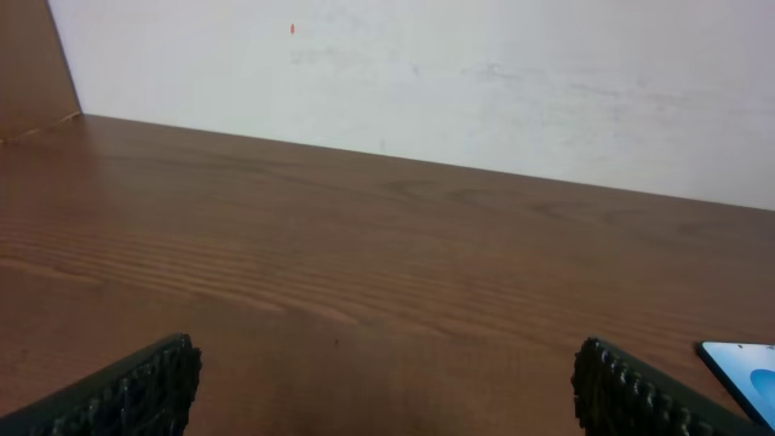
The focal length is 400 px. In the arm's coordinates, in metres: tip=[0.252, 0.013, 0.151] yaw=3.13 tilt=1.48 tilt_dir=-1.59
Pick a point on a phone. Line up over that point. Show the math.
Phone: pixel (741, 362)
Spot straight below the gripper: below the image
Offset right in the image ~ 0.301 m
Offset up in the image ~ 0.146 m
Image right, in the arm's axes = (cos(yaw), sin(yaw)) = (cos(3.13), sin(3.13)) = (-1.000, 0.012)
Image up, in the arm's axes = (-sin(yaw), cos(yaw)) = (-0.012, -1.000)
Move = offset right * image right + offset up * image up = 0.301 * (-1.000, 0.012) + 0.146 * (-0.012, -1.000) = (-0.303, -0.142) m
New position = tip + move = (0.252, 0.013) + (-0.303, -0.142) = (-0.051, -0.129) m
Distance to move = sqrt((-0.303)**2 + (-0.142)**2) = 0.335 m
Lined up before moving (within 0.02 m)? 0.335 >= 0.02, so no
